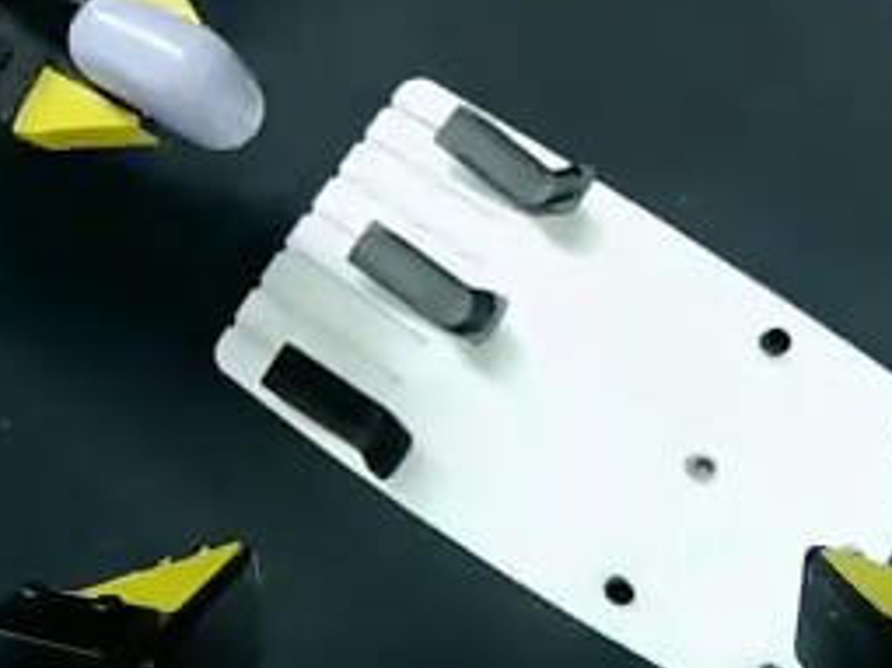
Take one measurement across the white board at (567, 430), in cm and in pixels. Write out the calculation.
Real size ≈ 16.0 cm
Edge pixels: (483, 560), (692, 241)
Size in the image = sqrt((692 - 483)^2 + (560 - 241)^2) = 381 px
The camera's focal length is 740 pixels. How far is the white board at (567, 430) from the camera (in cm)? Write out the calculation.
Depth = focal length * real size / size in the image = 740 * 16.0 / 381 = 31.1 cm
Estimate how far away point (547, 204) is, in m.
0.29
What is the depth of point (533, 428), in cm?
29.7
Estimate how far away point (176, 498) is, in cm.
30.0
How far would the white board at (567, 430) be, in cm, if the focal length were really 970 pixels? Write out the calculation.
Depth = focal length * real size / size in the image = 970 * 16.0 / 381 = 40.7 cm
